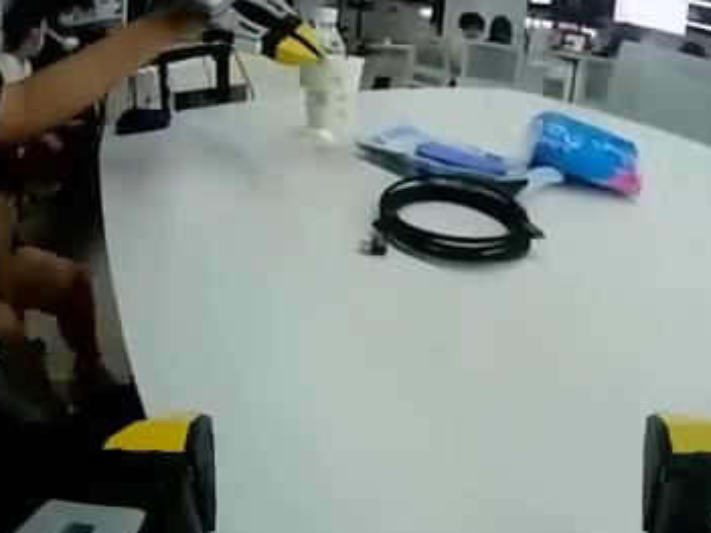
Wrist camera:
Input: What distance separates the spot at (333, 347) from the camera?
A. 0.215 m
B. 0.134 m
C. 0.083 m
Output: A.
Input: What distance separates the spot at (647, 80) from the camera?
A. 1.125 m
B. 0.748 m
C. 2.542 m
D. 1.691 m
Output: A.
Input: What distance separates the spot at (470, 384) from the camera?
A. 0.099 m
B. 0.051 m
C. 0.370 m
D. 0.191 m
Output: D.
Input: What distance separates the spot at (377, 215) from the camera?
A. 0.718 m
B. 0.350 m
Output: B.
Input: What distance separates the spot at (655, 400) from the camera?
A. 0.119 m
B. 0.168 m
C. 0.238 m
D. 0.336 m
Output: B.
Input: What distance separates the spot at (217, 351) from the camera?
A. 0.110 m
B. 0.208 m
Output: B.
